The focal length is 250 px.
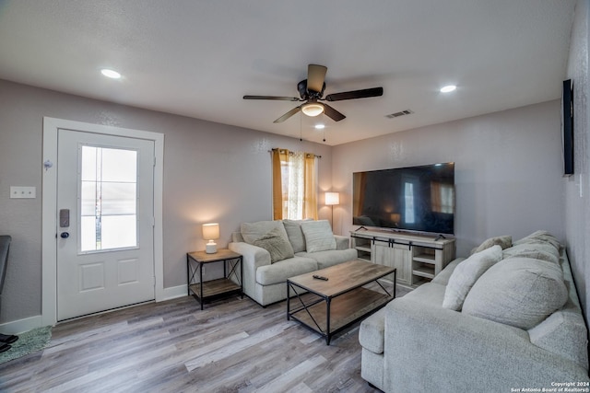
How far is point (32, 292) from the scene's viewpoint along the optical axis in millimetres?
2521

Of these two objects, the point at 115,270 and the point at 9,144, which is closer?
the point at 9,144

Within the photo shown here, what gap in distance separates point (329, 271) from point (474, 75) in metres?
2.46

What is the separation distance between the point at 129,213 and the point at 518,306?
12.0ft

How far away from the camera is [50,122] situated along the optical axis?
2588 mm

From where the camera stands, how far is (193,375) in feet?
6.18

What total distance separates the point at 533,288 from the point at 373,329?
2.99 ft

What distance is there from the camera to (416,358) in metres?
1.42

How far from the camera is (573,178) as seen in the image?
1.76 metres

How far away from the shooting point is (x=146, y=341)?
2311 mm

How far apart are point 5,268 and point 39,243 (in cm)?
41

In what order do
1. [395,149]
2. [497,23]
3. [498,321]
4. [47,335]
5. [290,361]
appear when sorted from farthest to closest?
1. [395,149]
2. [47,335]
3. [290,361]
4. [497,23]
5. [498,321]

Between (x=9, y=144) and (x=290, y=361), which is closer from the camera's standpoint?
(x=290, y=361)

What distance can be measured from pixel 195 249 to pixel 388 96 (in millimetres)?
3199

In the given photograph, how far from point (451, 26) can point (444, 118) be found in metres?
2.21

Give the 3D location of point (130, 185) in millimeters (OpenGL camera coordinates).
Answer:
(-2034, 137, -3053)

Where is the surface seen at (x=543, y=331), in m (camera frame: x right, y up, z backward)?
(1.12, -0.61, -1.11)

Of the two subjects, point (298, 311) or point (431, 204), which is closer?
point (298, 311)

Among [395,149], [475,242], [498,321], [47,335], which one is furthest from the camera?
[395,149]

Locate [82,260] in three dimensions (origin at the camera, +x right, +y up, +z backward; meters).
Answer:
(-2.38, -0.72, -2.77)

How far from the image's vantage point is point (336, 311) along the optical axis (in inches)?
104

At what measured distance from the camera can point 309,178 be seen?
4898mm

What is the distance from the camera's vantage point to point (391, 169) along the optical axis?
408cm
